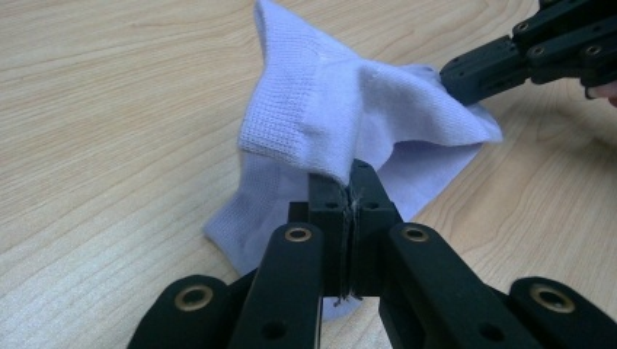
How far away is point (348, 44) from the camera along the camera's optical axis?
235 millimetres

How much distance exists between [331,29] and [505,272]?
0.198m

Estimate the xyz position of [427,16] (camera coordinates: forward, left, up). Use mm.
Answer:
(282, -106, 142)

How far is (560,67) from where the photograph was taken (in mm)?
159

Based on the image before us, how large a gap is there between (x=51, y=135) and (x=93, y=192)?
39 mm

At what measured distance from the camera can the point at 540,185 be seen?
195mm

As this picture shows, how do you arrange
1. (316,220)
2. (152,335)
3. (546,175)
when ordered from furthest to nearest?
(546,175)
(316,220)
(152,335)

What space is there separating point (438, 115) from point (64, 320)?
0.567ft

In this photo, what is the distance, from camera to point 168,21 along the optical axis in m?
0.209

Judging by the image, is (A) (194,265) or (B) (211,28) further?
(B) (211,28)

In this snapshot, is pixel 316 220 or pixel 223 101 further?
pixel 223 101

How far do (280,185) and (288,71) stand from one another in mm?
59

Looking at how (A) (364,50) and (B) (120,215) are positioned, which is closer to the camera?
(B) (120,215)

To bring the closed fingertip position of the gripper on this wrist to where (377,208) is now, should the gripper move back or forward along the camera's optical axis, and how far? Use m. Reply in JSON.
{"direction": "back", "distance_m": 0.039}

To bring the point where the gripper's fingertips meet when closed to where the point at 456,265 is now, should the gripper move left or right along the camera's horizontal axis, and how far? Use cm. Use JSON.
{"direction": "right", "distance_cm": 1.8}

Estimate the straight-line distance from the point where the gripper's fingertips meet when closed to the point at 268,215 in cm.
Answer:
3.5

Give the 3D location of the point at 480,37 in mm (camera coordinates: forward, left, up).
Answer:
(282, -155, 124)

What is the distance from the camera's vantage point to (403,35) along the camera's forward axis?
10.13 inches

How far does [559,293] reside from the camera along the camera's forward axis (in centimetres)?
5.5

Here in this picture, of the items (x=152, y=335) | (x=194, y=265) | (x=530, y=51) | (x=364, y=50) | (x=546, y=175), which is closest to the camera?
(x=152, y=335)

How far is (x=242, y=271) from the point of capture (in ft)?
0.416

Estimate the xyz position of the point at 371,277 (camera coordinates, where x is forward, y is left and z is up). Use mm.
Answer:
(76, -15, -25)

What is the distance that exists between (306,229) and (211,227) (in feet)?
0.259

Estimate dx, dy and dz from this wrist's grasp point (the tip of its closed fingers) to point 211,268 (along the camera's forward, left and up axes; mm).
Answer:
(17, 50, -31)

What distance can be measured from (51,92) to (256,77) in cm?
10.7

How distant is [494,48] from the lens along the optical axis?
0.180 meters

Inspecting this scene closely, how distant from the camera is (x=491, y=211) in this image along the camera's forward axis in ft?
0.577
